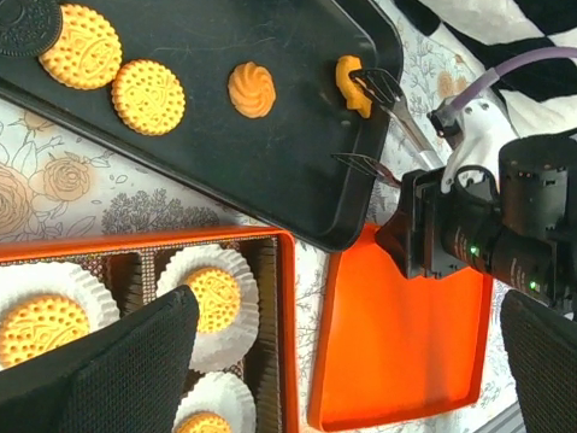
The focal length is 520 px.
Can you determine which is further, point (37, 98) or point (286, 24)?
point (286, 24)

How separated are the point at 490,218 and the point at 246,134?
0.20 m

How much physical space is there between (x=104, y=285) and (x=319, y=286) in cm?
20.8

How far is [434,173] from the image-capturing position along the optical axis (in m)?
0.42

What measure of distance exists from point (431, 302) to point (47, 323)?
433mm

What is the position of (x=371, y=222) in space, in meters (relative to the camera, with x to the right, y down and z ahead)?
(0.088, 0.006, 0.534)

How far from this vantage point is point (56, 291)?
0.32m

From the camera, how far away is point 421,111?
588 millimetres

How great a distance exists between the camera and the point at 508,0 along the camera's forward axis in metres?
0.45

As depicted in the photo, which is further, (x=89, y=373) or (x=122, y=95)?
(x=122, y=95)

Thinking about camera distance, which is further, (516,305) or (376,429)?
(376,429)

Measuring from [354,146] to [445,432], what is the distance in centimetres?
40.1

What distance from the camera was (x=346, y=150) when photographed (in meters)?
0.50

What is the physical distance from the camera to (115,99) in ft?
1.13

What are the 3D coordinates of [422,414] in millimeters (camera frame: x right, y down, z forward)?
(160, 236, 596)

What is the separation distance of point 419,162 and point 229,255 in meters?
0.29

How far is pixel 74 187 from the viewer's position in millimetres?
338

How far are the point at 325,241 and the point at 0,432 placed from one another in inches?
16.18

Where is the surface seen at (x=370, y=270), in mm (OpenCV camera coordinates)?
(86, 56, 530)

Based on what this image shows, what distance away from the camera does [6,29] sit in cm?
29.5

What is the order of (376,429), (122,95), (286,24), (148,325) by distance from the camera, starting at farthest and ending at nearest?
(376,429), (286,24), (122,95), (148,325)

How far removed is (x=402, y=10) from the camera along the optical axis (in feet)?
1.82

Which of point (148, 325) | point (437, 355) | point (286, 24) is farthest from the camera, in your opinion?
point (437, 355)
